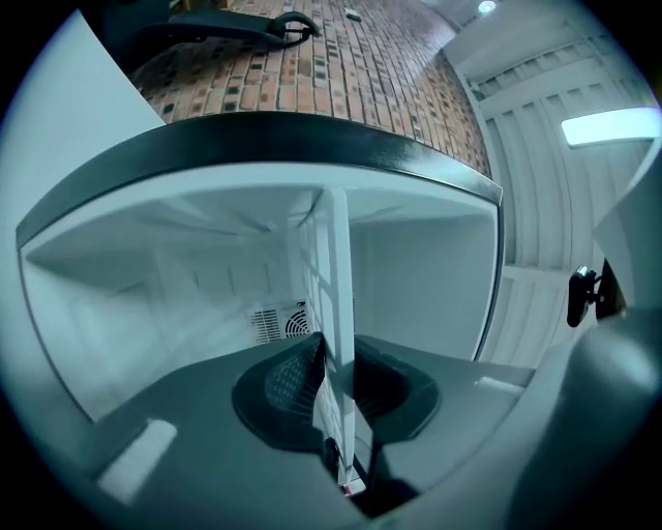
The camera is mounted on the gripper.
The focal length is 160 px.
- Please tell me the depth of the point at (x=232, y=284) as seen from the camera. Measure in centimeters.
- 22.8 centimeters
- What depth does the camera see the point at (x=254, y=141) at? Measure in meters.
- 0.044 meters
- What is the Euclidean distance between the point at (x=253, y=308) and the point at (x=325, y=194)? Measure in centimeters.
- 24.7 centimeters
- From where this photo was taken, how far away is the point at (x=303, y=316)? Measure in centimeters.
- 26.5 centimeters
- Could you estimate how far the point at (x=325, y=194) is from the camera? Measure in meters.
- 0.068 meters
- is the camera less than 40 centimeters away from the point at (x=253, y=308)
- yes
